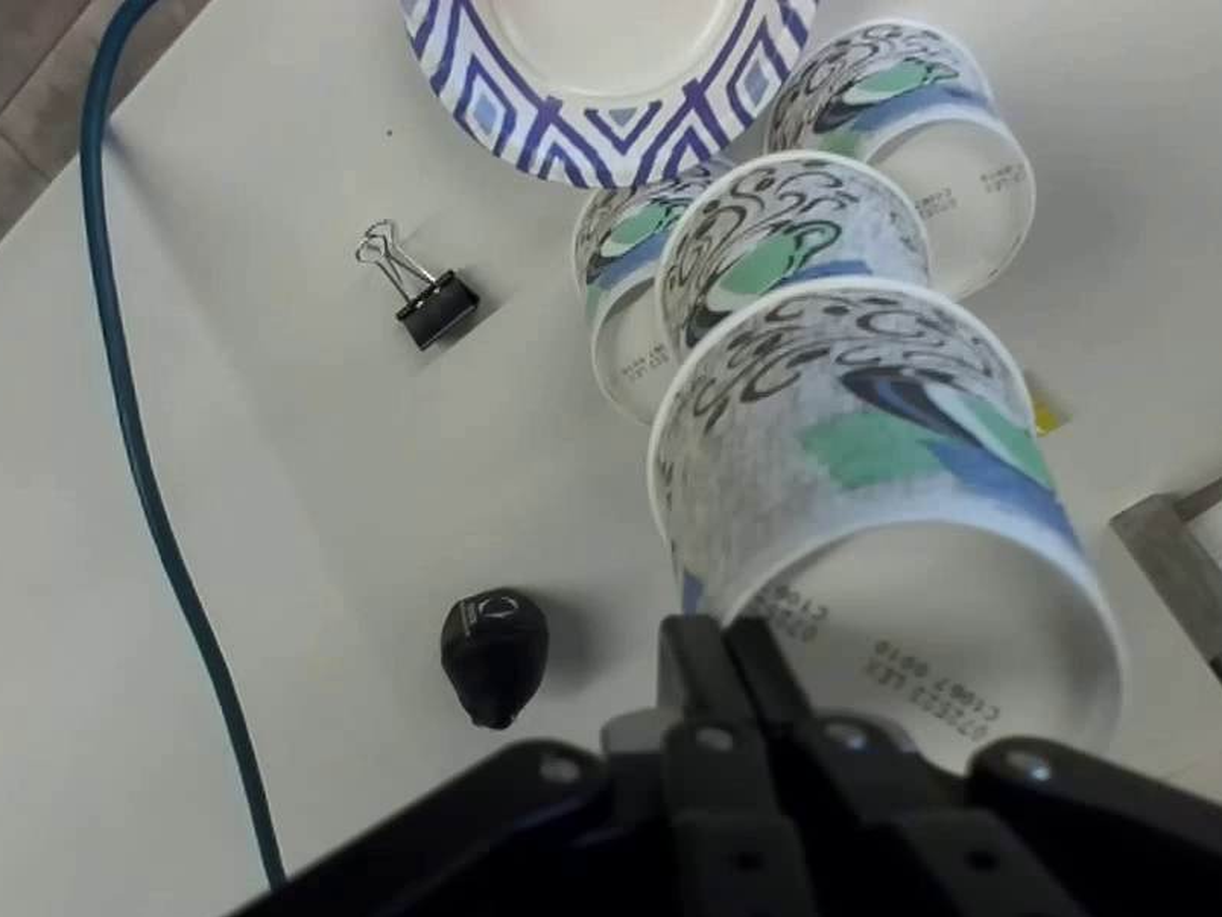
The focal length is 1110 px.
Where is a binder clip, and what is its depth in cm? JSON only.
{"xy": [443, 301], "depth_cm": 49.0}
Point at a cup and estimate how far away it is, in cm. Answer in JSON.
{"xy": [861, 514], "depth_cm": 16.8}
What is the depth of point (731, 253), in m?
0.31
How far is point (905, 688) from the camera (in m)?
0.18
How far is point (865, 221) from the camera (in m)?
0.31
